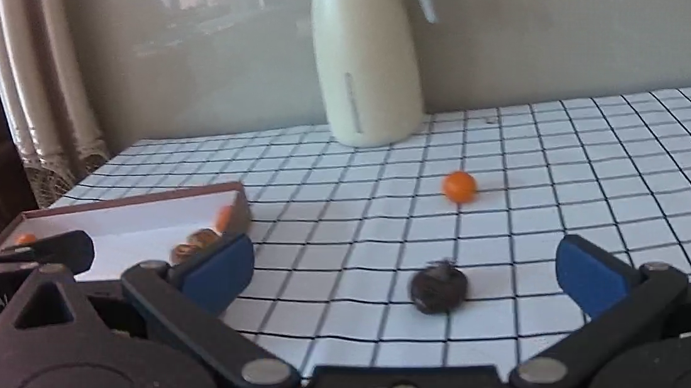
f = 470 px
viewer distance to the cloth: 382 mm
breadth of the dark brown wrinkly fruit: 41 mm
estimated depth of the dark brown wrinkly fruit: 316 mm
